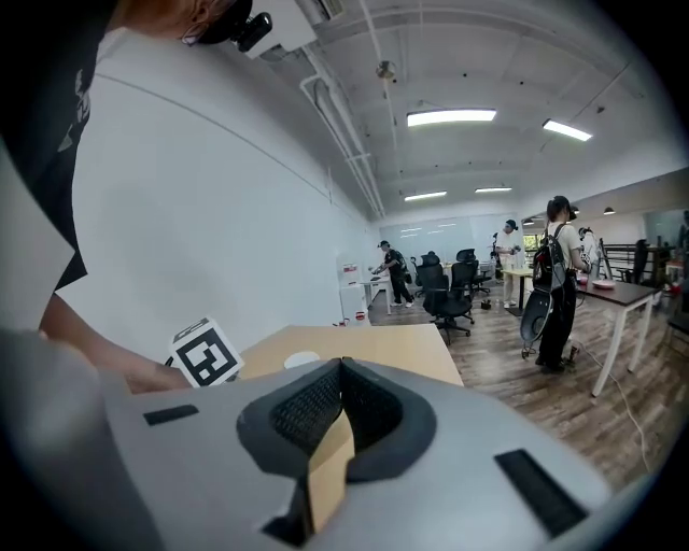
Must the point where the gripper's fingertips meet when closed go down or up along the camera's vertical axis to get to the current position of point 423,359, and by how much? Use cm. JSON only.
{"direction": "down", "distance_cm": 26.2}

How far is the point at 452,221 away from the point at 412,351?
16.382 feet

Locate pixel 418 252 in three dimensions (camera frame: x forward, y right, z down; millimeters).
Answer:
(4521, 2161, -686)

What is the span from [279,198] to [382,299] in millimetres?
3649

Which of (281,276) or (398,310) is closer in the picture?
(281,276)

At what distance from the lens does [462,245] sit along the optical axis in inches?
162.94

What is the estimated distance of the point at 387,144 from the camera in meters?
2.75

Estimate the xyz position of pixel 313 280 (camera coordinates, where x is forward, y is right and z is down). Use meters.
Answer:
(1.528, -0.294, 0.045)

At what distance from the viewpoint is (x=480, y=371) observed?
1081 millimetres

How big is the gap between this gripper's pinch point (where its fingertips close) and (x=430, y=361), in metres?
0.58

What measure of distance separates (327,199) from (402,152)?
8.177 ft

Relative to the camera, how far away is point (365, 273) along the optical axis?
3508 mm

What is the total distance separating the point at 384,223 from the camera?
472.3cm

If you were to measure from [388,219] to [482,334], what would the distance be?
12.890ft

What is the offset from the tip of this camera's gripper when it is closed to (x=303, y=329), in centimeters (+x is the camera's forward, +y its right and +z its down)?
(89.1, -26.1, 29.5)

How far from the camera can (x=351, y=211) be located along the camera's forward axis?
118.24 inches

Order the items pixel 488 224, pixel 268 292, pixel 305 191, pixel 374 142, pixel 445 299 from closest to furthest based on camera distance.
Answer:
1. pixel 268 292
2. pixel 305 191
3. pixel 445 299
4. pixel 374 142
5. pixel 488 224

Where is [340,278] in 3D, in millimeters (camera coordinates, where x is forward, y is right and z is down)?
(2111, -53, 33)

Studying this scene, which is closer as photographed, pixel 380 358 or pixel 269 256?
pixel 380 358

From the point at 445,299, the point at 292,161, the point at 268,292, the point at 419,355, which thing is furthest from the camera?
the point at 445,299

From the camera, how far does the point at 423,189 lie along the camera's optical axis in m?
4.22

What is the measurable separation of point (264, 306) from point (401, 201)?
15.763 ft

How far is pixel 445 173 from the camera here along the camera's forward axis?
143.68 inches

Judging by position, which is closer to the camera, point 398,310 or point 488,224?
point 398,310

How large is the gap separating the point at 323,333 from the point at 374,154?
12.416 feet

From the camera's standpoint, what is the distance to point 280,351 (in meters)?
0.73

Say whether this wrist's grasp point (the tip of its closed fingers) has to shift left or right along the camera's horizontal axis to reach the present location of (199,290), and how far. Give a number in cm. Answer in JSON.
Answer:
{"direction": "left", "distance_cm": 63.4}
